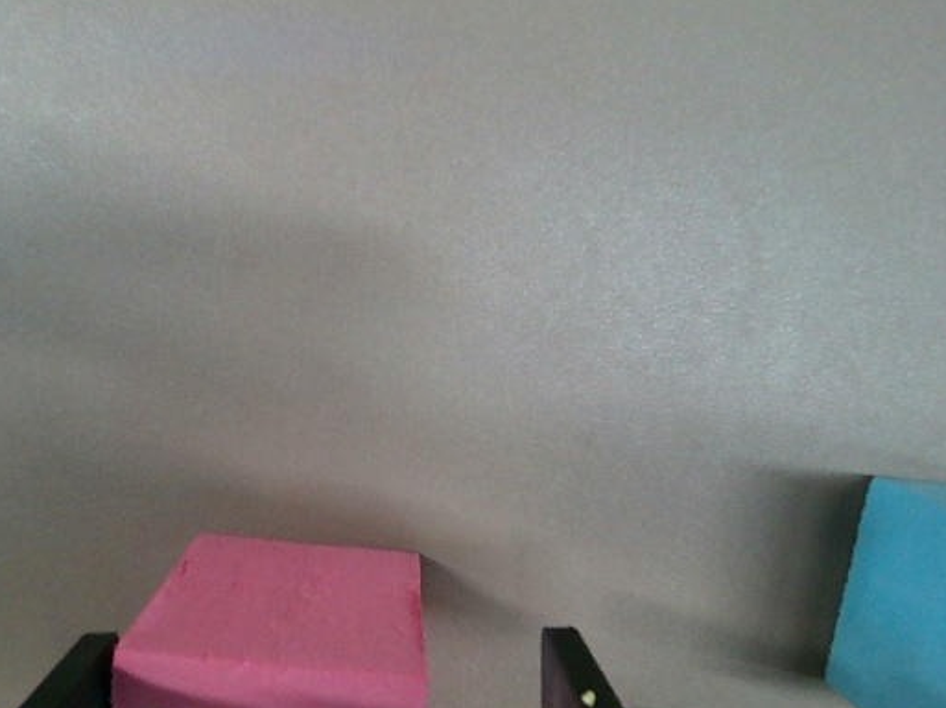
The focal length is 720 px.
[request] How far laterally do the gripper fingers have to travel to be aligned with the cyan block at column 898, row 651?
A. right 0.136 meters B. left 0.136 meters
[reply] A
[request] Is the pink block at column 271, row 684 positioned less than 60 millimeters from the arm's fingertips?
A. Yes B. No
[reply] A
